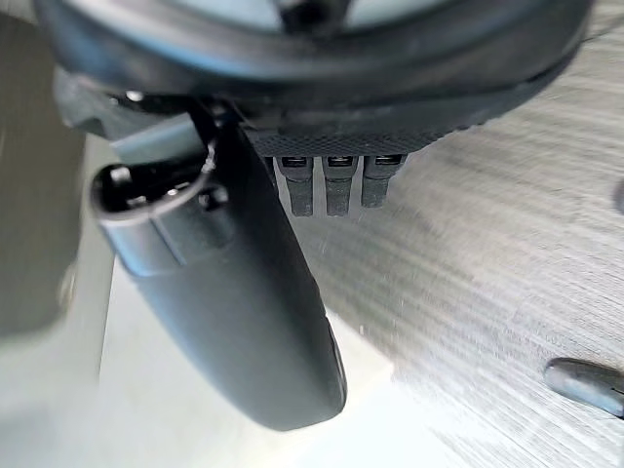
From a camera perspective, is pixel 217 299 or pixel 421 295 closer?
pixel 217 299

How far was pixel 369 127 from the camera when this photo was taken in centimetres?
6.1

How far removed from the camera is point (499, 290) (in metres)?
0.569

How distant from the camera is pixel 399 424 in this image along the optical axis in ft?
2.310

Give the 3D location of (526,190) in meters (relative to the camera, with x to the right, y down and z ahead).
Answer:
(0.383, -0.084, 0.539)

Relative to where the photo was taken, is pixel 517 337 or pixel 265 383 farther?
pixel 517 337

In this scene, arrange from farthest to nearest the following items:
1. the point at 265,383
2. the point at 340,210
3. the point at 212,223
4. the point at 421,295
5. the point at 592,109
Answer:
the point at 421,295 > the point at 592,109 > the point at 340,210 > the point at 265,383 > the point at 212,223

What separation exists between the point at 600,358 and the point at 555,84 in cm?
46.9

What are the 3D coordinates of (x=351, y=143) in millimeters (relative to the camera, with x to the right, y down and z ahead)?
(10, -26, 83)

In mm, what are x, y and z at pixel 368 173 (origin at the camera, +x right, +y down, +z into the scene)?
(25, -31, 142)

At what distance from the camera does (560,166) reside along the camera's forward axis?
507 mm

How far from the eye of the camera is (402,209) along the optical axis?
680mm

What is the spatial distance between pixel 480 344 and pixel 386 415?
30.3 cm

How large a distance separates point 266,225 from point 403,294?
0.679m

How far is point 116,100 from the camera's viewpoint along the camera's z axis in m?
0.047

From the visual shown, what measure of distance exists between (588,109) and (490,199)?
7.82 inches

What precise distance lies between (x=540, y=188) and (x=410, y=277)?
0.296m

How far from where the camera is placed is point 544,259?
1.725 feet

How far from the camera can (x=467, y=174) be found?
23.42 inches

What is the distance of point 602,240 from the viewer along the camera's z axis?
47.8 centimetres

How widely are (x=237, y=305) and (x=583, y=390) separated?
690mm

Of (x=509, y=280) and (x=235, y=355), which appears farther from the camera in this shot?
(x=509, y=280)

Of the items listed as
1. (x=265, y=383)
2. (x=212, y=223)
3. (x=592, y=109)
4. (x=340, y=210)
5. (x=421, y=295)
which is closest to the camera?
(x=212, y=223)
